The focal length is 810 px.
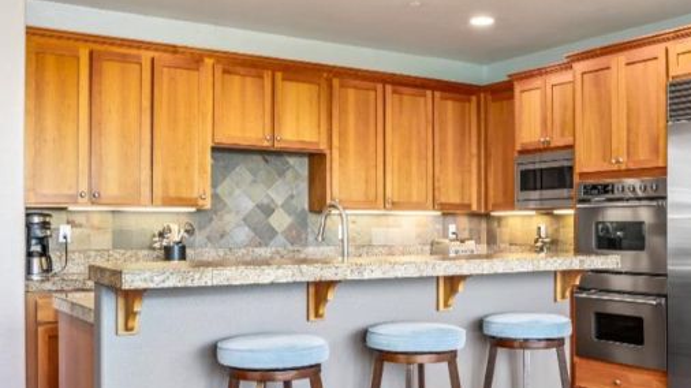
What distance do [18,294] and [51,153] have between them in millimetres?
964

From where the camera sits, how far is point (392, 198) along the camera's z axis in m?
6.47

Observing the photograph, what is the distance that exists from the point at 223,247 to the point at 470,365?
2647 millimetres

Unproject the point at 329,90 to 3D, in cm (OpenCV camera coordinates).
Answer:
(-11, -77, 622)

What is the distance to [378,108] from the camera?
21.1ft

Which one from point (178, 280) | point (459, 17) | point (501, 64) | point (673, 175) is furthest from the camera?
point (501, 64)

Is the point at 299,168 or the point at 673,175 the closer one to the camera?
the point at 673,175

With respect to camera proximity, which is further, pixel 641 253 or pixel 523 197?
pixel 523 197

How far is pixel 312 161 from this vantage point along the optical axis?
253 inches

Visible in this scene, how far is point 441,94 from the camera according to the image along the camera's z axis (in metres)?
6.78

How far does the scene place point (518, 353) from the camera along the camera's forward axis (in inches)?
153

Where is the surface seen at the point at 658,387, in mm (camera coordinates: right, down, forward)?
(1959, 1207, 4915)

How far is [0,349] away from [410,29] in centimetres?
352

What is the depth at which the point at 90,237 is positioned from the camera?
18.1 ft

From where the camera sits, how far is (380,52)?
22.6 ft

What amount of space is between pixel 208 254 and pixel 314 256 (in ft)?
2.85

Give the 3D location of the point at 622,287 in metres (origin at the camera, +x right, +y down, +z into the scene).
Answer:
(1.81, 0.61, 5.20)

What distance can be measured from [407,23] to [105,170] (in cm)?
234

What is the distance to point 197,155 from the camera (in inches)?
220

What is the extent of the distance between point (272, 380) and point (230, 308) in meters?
0.46

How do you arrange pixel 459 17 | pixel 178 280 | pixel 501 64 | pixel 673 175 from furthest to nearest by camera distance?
1. pixel 501 64
2. pixel 459 17
3. pixel 673 175
4. pixel 178 280

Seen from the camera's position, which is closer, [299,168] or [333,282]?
[333,282]

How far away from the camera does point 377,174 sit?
6.41m
